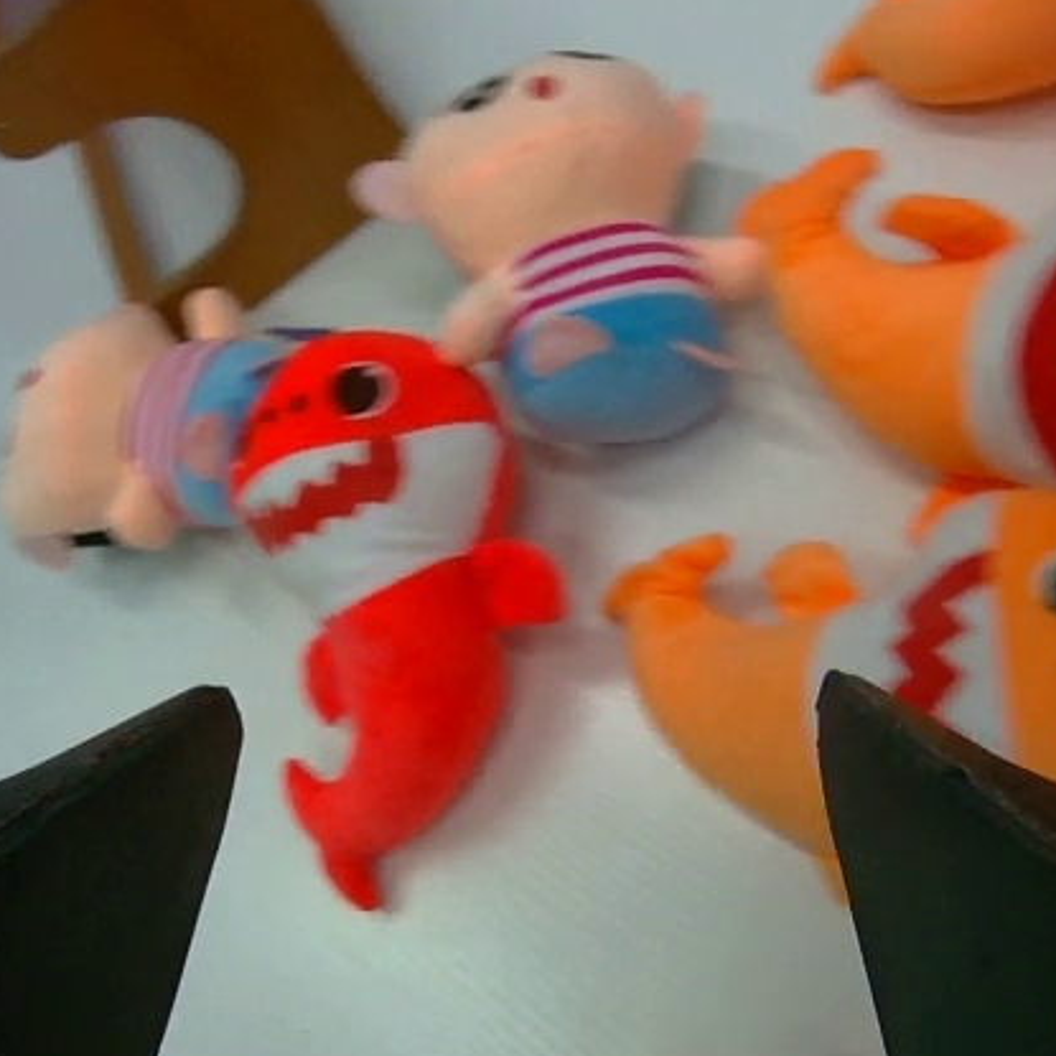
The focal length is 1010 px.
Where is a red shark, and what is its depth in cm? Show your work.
Pixel: (405, 665)
Endpoints: (321, 627), (562, 584)
Size in the image = √((562 − 321)² + (627 − 584)²) = 245 px
Physical size ≈ 9.0 cm
Distance = focal length × physical size ÷ size in the image = 1010 × 9.0 ÷ 245 = 37.1 cm
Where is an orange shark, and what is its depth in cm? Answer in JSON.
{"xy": [998, 29], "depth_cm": 37.1}
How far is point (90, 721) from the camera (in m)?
0.501
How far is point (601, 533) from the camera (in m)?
0.420
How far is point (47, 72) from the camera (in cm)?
41.3
